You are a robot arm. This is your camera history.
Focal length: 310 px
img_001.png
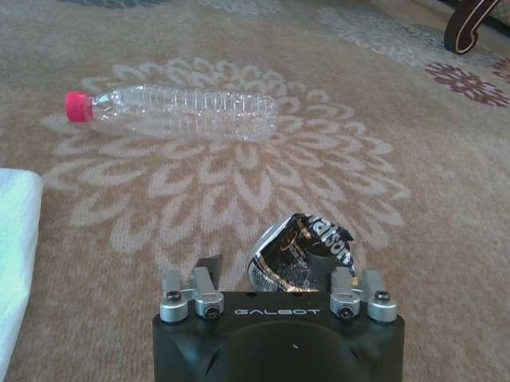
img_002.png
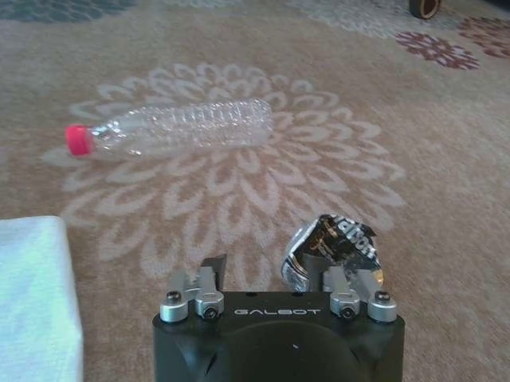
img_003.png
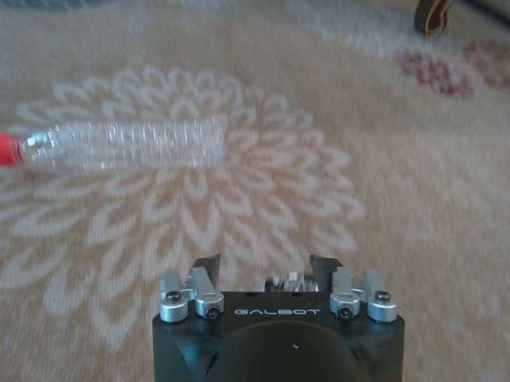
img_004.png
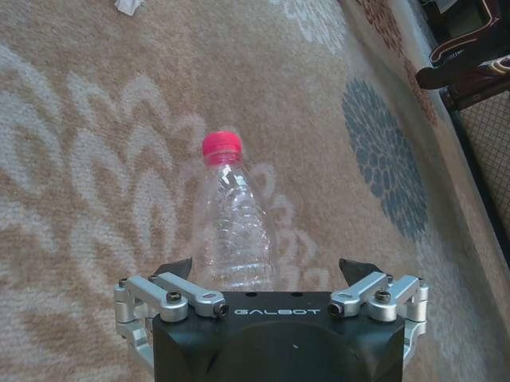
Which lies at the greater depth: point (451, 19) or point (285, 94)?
Point (451, 19)
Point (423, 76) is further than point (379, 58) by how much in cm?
35.5 cm
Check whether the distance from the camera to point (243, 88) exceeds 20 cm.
Yep
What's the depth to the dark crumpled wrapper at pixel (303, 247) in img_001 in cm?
24.5 cm
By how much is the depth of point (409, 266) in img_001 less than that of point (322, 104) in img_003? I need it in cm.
24.1 cm
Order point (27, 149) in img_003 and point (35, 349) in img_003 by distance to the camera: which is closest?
Point (35, 349) in img_003
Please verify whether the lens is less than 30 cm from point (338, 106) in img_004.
Nope
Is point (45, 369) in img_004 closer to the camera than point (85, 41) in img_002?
Yep
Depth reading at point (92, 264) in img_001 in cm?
25.1 cm
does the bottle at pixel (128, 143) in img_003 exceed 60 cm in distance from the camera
Nope
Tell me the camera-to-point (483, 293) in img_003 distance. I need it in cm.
35.6 cm
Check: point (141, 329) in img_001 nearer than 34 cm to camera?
Yep
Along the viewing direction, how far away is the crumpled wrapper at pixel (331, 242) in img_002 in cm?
25.9 cm
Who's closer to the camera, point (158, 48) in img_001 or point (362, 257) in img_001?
Point (362, 257) in img_001
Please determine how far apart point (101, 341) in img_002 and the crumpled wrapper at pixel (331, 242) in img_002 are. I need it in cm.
19.7 cm
